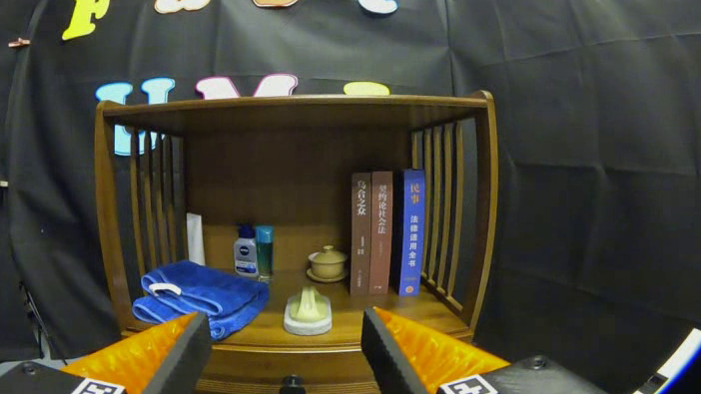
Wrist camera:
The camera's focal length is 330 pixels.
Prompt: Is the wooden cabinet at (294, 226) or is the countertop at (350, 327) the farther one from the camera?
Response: The wooden cabinet is farther.

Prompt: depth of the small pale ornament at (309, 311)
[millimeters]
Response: That's 455 millimeters.

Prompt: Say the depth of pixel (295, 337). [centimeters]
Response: Roughly 44.1 centimeters from the viewpoint.

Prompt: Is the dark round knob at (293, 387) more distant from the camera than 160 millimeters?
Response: yes

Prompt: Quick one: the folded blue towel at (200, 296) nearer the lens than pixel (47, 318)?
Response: yes

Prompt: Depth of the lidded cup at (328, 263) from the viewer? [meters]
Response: Depth: 0.655 meters.

